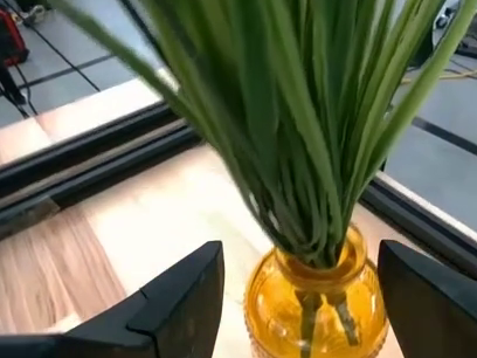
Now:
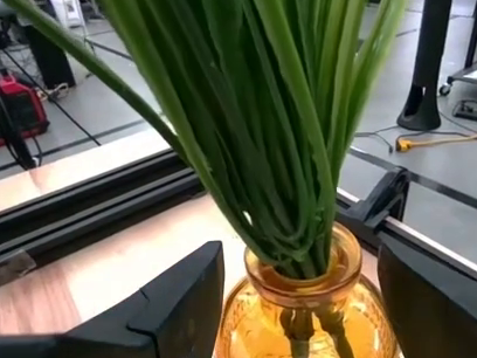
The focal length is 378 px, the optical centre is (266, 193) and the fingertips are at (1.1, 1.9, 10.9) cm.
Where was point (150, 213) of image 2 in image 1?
[156, 161]
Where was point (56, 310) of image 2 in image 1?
[84, 248]
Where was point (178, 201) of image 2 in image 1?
[181, 150]
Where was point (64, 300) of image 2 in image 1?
[90, 239]
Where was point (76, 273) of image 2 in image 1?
[96, 216]
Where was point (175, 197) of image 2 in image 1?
[178, 146]
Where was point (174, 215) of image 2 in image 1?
[180, 163]
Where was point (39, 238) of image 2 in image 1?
[59, 184]
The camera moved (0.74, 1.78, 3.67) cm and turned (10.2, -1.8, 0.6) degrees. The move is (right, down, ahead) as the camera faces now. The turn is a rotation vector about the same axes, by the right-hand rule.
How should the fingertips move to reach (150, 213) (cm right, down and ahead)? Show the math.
Match in image 1: (156, 161)
Lens distortion: small
Without the rotation = (156, 161) rotated by (-10.2, 1.8, -0.6) degrees = (169, 230)
Shift in x = 169 - 150 = 19 px
Pixels from centre = 169 - 266 = -97 px
Depth = (focal length * move right - pixels from centre * move ahead) / shift = (378 * 0.74 - (-97) * 3.67) / 19 = (279.72 - (-355.99)) / 19 = 635.71 / 19 = 33.5 cm
Right of the camera = (x - centre x) * depth / focal length = (150 - 266) * 33.5 / 378 = -10.3 cm
Down from the camera = (y - centre y) * depth / focal length = (213 - 193) * 33.5 / 378 = 1.8 cm
From the fingertips = (right, down, depth) - fingertips = (-10.3, 1.8, 33.5) - (1.1, 1.9, 10.9) = (-11.4, -0.1, 22.6) cm
Between the fingers? no
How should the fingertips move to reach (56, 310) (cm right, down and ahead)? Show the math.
Match in image 1: (84, 248)
Lens distortion: small
Without the rotation = (84, 248) rotated by (-10.2, 1.8, -0.6) degrees = (92, 320)
Shift in x = 92 - 56 = 36 px
Pixels from centre = 92 - 266 = -174 px
Depth = (focal length * move right - pixels from centre * move ahead) / shift = (378 * 0.74 - (-174) * 3.67) / 36 = (279.72 - (-638.58)) / 36 = 918.3 / 36 = 25.5 cm
Right of the camera = (x - centre x) * depth / focal length = (56 - 266) * 25.5 / 378 = -14.2 cm
Down from the camera = (y - centre y) * depth / focal length = (310 - 193) * 25.5 / 378 = 7.9 cm
From the fingertips = (right, down, depth) - fingertips = (-14.2, 7.9, 25.5) - (1.1, 1.9, 10.9) = (-15.3, 6.0, 14.6) cm
Between the fingers? no
